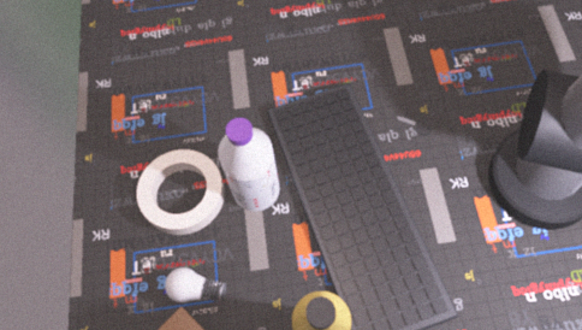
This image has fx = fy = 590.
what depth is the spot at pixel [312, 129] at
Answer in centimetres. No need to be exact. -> 84
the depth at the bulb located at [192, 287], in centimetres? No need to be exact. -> 73
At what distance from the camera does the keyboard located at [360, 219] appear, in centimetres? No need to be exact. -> 77
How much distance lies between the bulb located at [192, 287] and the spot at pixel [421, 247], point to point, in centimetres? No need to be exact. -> 29
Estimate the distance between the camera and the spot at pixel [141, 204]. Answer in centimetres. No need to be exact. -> 79
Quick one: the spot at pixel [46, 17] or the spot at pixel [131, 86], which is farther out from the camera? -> spot at pixel [46, 17]
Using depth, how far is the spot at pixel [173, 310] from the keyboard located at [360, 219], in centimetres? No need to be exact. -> 27
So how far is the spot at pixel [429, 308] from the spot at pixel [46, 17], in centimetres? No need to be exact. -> 161
